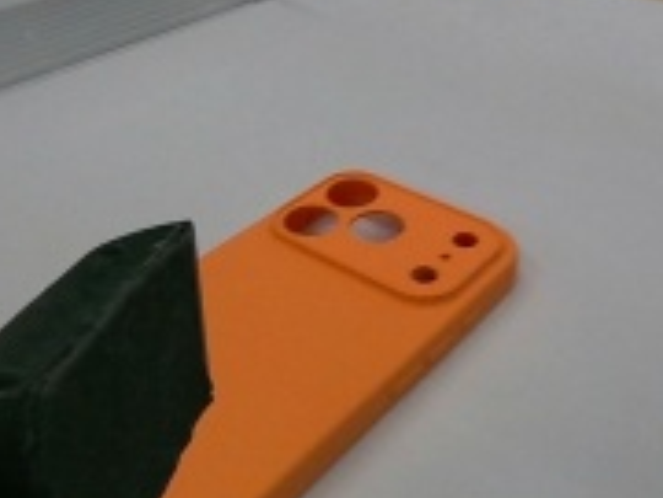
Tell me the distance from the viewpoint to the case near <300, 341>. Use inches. 8.4 inches.
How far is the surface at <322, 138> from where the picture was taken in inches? 12.6 inches.
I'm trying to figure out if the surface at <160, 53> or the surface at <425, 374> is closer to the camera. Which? The surface at <425, 374>.
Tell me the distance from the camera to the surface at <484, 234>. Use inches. 9.4 inches.
